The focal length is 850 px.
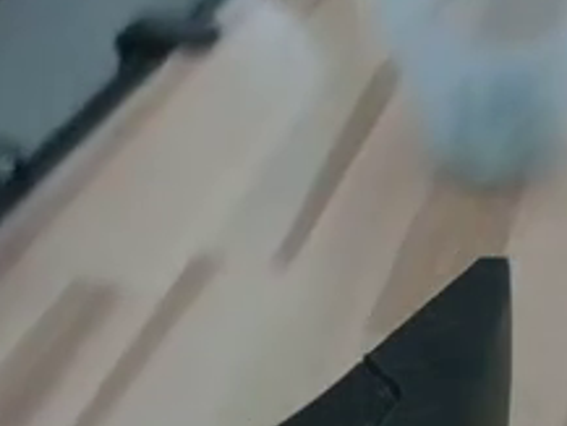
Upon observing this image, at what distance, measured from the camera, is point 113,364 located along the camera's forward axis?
36.3 cm

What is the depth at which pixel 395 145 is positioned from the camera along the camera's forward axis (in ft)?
1.452

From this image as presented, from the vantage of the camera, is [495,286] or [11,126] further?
[11,126]

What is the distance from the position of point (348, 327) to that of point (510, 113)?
0.392 feet

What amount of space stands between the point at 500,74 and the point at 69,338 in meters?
0.207

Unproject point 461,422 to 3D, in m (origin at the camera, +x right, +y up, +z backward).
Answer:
(0.014, -0.016, -0.065)

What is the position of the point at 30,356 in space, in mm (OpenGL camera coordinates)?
(-95, -55, -375)

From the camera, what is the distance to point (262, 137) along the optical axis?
46.5 centimetres

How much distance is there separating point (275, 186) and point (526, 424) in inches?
7.03

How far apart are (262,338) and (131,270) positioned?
75mm

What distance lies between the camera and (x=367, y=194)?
1.370ft

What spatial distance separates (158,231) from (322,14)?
0.212 meters

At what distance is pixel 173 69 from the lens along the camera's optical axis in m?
0.526

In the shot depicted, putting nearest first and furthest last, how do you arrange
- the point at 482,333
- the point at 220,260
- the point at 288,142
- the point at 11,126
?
1. the point at 482,333
2. the point at 220,260
3. the point at 288,142
4. the point at 11,126

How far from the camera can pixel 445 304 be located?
0.090 meters

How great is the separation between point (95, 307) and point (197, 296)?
4.1cm

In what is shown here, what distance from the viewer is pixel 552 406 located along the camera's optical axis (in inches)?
12.24

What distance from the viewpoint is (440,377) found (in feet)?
0.236

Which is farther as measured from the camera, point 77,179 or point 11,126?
point 11,126

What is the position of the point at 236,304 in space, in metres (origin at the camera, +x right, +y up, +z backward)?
(-0.017, -0.038, -0.376)

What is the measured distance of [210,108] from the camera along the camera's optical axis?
0.490 m

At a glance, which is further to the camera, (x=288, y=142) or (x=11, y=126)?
(x=11, y=126)

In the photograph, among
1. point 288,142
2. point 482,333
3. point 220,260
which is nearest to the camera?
point 482,333
